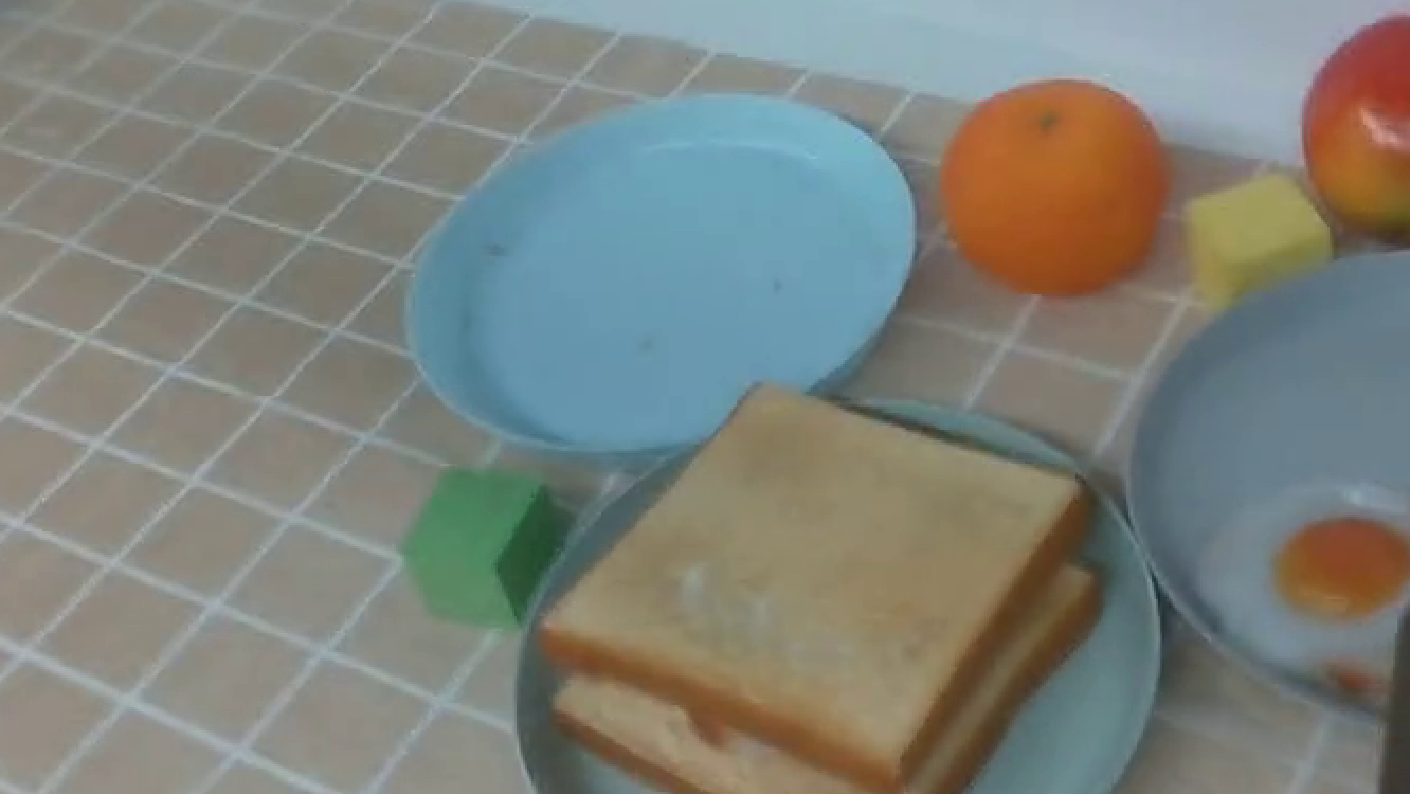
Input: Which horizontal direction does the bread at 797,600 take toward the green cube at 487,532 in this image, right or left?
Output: left
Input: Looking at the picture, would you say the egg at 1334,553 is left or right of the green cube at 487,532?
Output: right
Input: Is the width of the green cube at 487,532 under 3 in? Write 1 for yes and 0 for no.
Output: 1
